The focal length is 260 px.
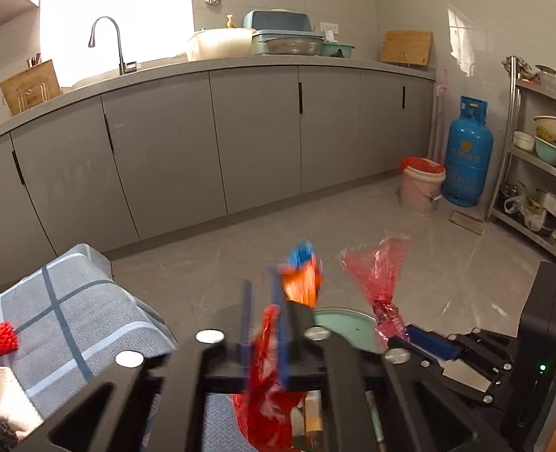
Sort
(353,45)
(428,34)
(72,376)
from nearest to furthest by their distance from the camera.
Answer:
(72,376)
(428,34)
(353,45)

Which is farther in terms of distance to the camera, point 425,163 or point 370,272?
point 425,163

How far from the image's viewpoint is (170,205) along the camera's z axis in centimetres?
104.9

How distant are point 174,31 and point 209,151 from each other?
85.5 centimetres

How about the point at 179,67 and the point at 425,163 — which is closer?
the point at 179,67

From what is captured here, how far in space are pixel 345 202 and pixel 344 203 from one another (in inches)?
0.57

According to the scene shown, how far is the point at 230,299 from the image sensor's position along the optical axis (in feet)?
2.917

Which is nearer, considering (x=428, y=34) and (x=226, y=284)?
(x=226, y=284)

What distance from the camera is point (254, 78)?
0.950 meters

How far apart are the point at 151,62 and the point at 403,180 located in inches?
61.04

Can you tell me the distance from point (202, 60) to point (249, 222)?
0.778 metres

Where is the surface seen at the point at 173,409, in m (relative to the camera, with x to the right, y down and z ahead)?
(-0.023, 0.042, 0.045)

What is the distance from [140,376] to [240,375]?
0.095ft

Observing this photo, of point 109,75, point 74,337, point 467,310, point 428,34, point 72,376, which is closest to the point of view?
point 72,376

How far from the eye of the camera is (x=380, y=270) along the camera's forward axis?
199mm

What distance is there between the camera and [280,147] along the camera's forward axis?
1.167 m

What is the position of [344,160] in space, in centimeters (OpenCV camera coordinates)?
(37.5, -36.3, 139.7)

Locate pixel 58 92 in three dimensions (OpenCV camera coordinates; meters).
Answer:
(-1.136, -0.700, 0.870)

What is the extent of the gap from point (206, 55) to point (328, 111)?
2.093 ft

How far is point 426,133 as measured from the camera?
1674 millimetres

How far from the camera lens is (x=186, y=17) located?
107.8 centimetres

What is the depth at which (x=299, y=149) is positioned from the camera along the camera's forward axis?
1.225 meters

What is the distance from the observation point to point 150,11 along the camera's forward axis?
3.155 feet
